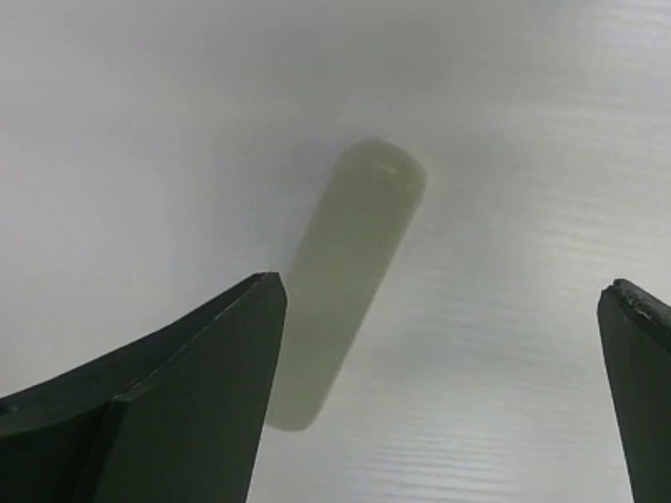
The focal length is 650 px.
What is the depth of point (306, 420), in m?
0.217
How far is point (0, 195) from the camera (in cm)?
24.9
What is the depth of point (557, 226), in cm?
24.8
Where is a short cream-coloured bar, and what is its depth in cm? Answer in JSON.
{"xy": [376, 188], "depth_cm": 19.7}
